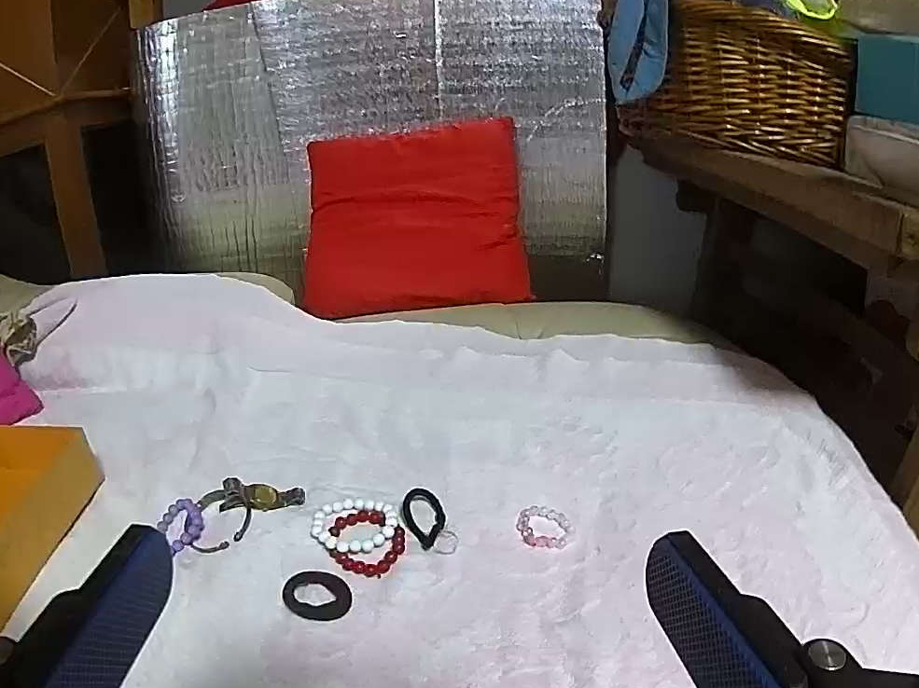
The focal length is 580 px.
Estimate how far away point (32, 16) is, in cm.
82.4
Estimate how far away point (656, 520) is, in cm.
42.0
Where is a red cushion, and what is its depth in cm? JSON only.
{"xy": [419, 213], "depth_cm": 101.7}
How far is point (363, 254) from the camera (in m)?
1.007
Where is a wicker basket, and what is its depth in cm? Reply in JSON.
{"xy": [760, 82], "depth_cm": 59.1}
